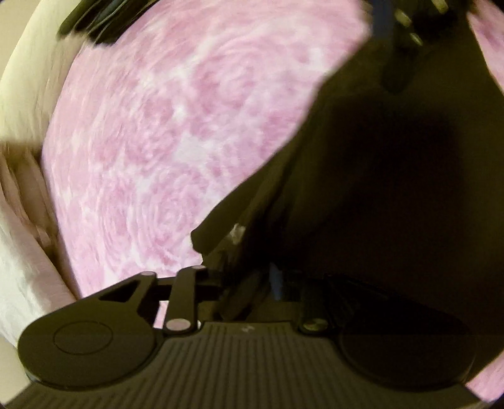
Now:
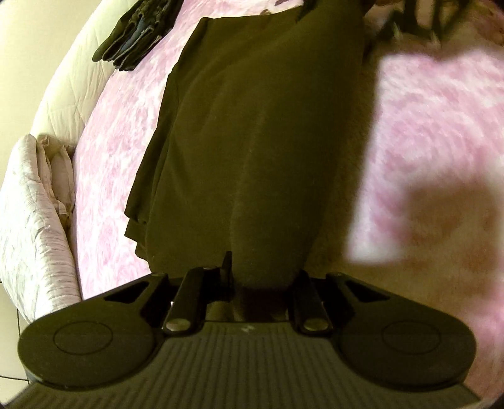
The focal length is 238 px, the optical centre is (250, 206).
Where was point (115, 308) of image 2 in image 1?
on the gripper
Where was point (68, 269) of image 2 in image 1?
hidden
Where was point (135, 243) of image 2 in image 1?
hidden
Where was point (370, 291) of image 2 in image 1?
on the gripper
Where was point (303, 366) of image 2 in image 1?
on the gripper
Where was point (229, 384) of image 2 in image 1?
on the gripper
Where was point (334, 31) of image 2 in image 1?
out of view
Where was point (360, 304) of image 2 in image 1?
on the gripper
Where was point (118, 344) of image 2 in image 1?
on the gripper
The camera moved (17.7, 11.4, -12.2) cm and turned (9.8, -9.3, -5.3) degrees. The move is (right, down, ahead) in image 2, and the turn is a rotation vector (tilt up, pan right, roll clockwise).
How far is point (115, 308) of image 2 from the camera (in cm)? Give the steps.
Same point in image 1: it moves with the camera, so can't triangulate
Estimated depth ≈ 6.3 cm
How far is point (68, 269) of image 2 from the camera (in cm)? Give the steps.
Same point in image 1: hidden, so can't triangulate
Estimated depth ≈ 49.9 cm
